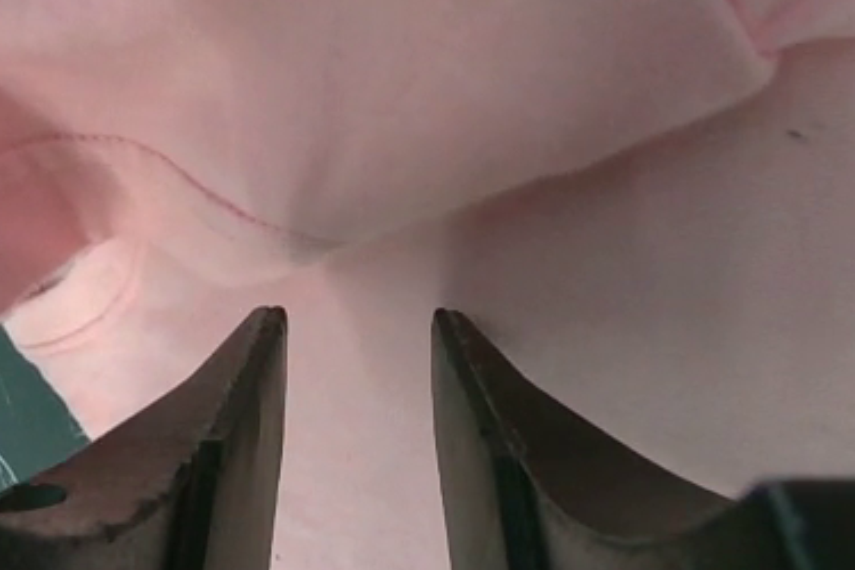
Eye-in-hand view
Distance from the end of the fingers to the pink cloth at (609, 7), please.
7.2 centimetres
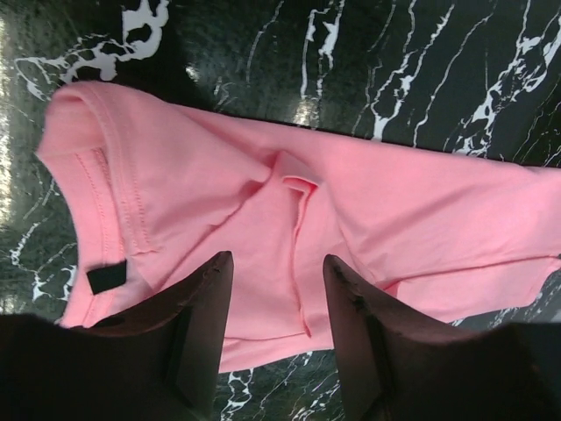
Distance from the end of the fingers to the pink cloth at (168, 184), please.
7.1 centimetres
